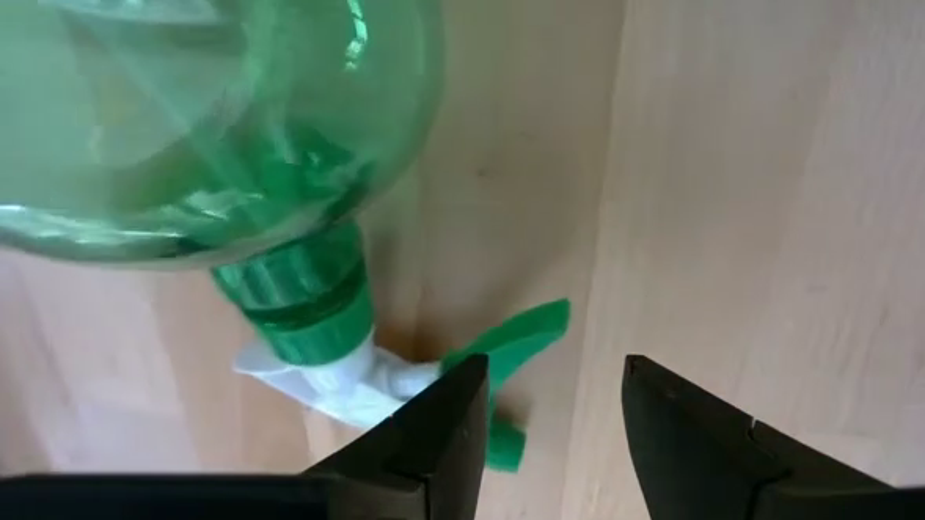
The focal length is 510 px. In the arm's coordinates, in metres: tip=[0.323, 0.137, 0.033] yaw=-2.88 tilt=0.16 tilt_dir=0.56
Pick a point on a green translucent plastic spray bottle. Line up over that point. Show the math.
Green translucent plastic spray bottle: at (165, 85)
Where the gripper would land: (563, 308)
Gap right in the image ≈ -0.100 m
Gap up in the image ≈ 0.058 m
Image right, in the arm's axes = (cos(yaw), sin(yaw)) = (cos(-2.88), sin(-2.88)) = (-0.966, -0.259)
Image up, in the arm's axes = (-sin(yaw), cos(yaw)) = (0.259, -0.966)
Move = gap right * image right + gap up * image up = -0.100 * (-0.966, -0.259) + 0.058 * (0.259, -0.966) = (0.112, -0.030) m
New position = tip + move = (0.323, 0.137) + (0.112, -0.030) = (0.435, 0.107) m
Length of the move = sqrt(0.112^2 + (-0.030)^2) = 0.116 m
Lined up before the move (within 0.02 m)? 0.116 >= 0.02, so no
